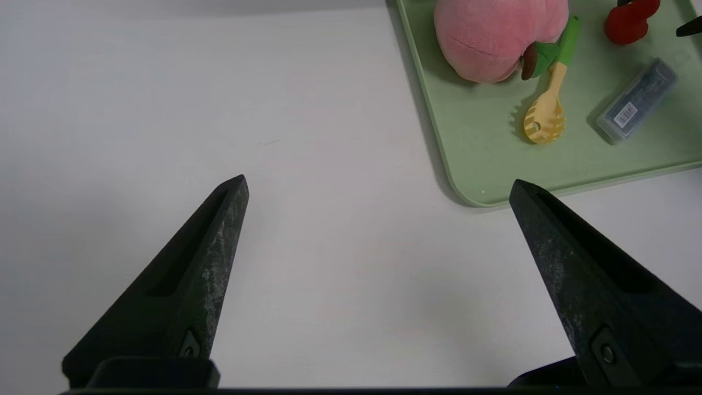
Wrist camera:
> Tell me how far into the scene pixel 397,172 sits, measured from the camera. Give it in inches. Number only.
12.5
> Tell me how far into the scene pixel 409,129 sits, measured from the camera. Give it in inches. Number only.
13.0
> Tell me how far into the scene pixel 232,286 sits, measured from the camera. Give it in inches. Number only.
10.6
> Tell me how far into the scene pixel 553,334 sits, measured from the camera. Give it in inches. Number only.
12.1
